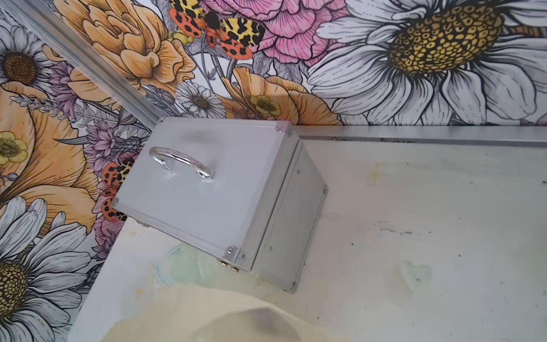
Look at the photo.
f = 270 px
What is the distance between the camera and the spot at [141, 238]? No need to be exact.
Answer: About 56 cm
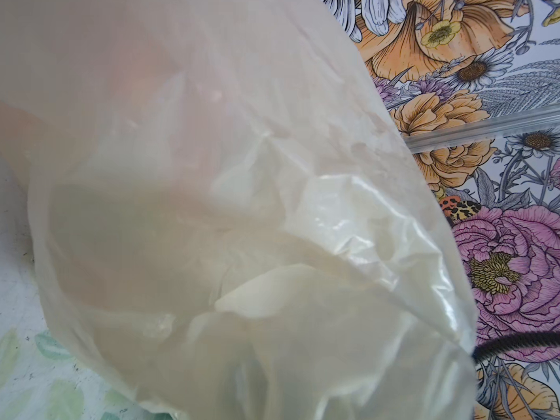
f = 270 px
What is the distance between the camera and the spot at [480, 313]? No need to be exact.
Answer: About 71 cm
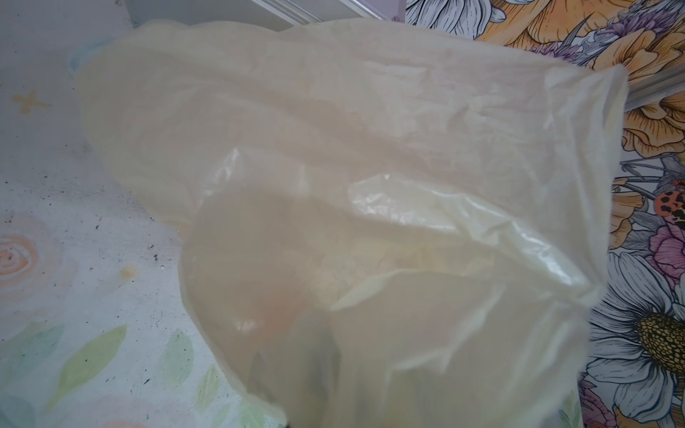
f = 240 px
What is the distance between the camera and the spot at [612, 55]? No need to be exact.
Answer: About 52 cm
